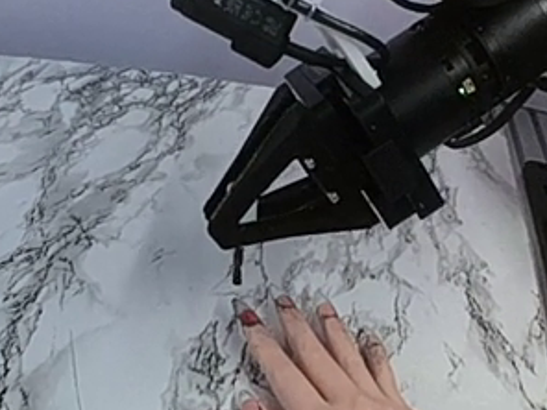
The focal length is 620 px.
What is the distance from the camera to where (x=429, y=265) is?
424 millimetres

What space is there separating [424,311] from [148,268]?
18.0 cm

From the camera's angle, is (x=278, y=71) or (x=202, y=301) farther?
(x=278, y=71)

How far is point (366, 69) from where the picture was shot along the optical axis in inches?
10.53

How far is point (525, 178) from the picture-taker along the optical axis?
515 millimetres

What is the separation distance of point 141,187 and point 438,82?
26.5cm

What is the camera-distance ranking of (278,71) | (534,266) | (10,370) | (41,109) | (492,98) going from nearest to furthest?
(492,98) → (10,370) → (534,266) → (41,109) → (278,71)

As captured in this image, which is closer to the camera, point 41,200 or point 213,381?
point 213,381

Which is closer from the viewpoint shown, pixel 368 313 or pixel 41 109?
pixel 368 313

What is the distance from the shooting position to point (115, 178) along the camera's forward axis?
1.543 ft

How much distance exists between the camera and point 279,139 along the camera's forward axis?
0.28m

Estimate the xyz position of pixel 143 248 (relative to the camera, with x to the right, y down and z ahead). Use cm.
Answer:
(-8.8, 2.9, 41.4)

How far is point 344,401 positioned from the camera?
0.30m

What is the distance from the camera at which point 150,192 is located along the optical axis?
0.46m

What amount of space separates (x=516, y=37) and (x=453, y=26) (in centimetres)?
2.9

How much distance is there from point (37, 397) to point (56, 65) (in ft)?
1.31

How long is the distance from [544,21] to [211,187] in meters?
0.28

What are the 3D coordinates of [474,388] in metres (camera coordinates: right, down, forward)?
(0.119, 0.107, 0.344)

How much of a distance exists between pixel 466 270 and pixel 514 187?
125 millimetres

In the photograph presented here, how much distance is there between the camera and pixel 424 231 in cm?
45.2

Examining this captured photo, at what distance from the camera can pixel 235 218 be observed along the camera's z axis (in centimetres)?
30.1

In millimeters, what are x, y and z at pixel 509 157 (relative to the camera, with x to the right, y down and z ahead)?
(214, -43, 540)

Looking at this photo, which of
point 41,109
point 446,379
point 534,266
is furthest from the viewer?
point 41,109
